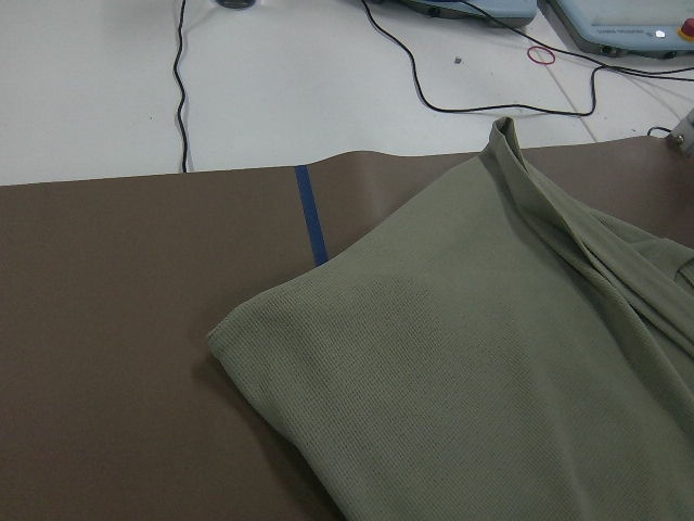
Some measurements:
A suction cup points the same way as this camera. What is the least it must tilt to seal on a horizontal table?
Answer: 34°
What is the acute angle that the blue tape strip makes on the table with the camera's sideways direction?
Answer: 78°
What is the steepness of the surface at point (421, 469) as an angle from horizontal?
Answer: 0°
